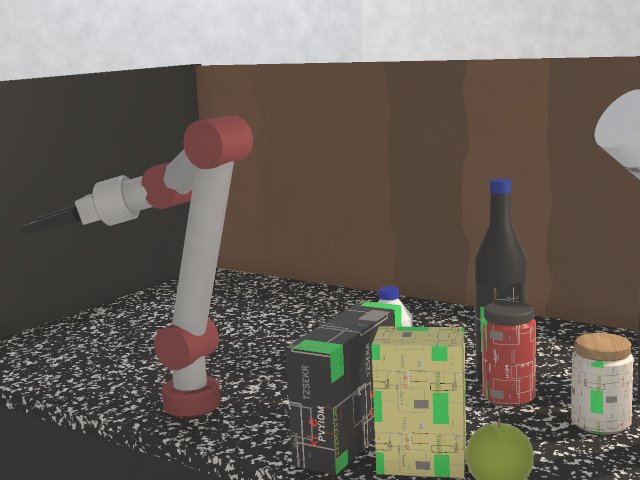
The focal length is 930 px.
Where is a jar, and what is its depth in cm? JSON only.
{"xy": [602, 383], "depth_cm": 117.7}
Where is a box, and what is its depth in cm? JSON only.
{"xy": [335, 387], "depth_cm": 110.8}
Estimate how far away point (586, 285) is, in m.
1.62
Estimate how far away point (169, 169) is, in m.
1.33
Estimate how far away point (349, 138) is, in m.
1.85
